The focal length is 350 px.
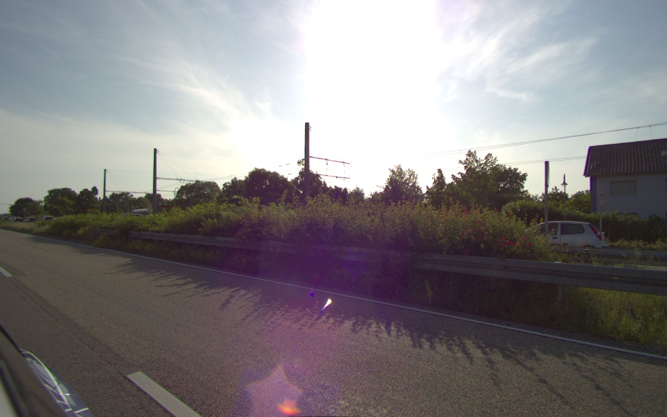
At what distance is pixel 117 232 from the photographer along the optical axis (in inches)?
610

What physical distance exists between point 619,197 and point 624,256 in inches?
1241

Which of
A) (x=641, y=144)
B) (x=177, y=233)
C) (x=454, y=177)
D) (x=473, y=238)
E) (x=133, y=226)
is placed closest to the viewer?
(x=473, y=238)

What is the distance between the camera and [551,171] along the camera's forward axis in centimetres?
780

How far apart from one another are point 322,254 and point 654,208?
35.7 meters

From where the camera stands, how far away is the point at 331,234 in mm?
7677

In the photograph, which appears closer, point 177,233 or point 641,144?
point 177,233

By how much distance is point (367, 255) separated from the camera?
699cm

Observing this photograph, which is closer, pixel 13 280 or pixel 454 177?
pixel 13 280

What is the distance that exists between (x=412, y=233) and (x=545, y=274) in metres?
2.24

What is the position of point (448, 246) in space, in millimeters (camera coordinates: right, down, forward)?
(2097, 669, 6040)

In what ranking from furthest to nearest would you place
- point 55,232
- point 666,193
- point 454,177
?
1. point 454,177
2. point 666,193
3. point 55,232

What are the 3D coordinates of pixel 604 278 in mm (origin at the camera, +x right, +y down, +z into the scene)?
(3686, 922, 4619)

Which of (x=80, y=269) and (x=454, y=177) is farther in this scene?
(x=454, y=177)

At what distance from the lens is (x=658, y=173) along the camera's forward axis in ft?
97.0

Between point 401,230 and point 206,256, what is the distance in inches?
254

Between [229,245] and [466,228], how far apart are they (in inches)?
271

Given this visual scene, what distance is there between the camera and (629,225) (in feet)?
87.2

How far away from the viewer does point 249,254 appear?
33.4 ft

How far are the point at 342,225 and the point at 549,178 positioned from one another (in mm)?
4688

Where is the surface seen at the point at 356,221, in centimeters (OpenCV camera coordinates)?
(62, 30, 745)

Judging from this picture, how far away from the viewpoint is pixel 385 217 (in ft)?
29.2

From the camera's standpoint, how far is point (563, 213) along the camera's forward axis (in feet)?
95.2
